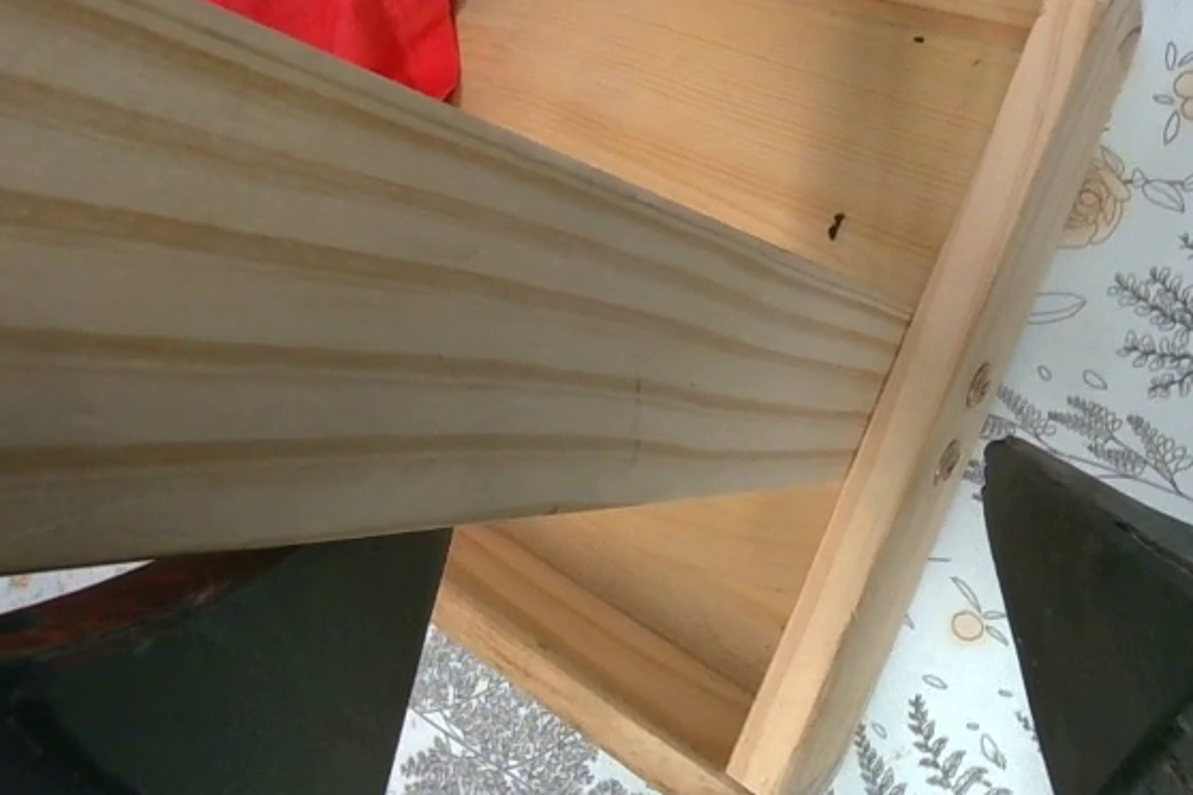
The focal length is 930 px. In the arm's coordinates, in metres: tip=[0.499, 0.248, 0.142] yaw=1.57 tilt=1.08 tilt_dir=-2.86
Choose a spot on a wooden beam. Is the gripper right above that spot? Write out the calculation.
Wooden beam: at (231, 308)
Spot straight below the gripper: (879, 458)
Gap right in the picture ~ -0.004 m
Gap up in the picture ~ 0.012 m
Picture right, in the arm's axes = (cos(yaw), sin(yaw)) = (cos(1.57), sin(1.57)) = (0.001, 1.000)
Picture up, in the arm's axes = (-sin(yaw), cos(yaw)) = (-1.000, 0.001)
Move = gap right * picture right + gap up * picture up = -0.004 * (0.001, 1.000) + 0.012 * (-1.000, 0.001) = (-0.012, -0.004) m
Goal = tip + move = (0.499, 0.248) + (-0.012, -0.004) = (0.487, 0.244) m
Length of the move = sqrt((-0.012)**2 + (-0.004)**2) = 0.013 m
Lined up (within 0.02 m)? 0.013 < 0.02, so yes
